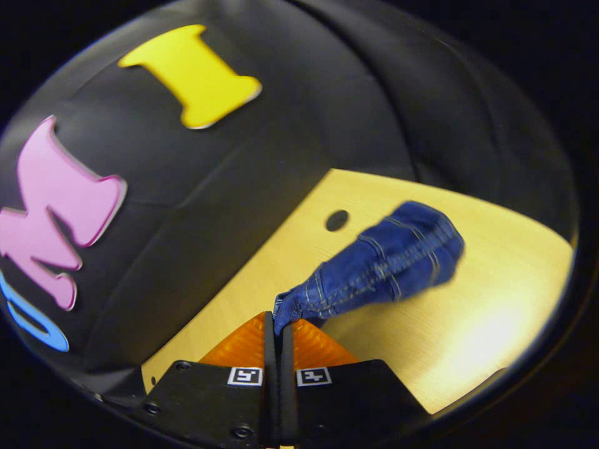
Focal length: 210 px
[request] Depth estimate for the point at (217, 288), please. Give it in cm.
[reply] 39.0 centimetres
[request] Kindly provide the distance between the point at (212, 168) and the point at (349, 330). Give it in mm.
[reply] 327 millimetres
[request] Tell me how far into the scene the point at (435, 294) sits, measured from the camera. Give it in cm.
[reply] 18.4 centimetres
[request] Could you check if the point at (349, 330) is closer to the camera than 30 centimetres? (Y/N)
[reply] Y
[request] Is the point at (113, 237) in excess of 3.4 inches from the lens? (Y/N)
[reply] Y
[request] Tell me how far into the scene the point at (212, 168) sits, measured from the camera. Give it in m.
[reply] 0.276 metres
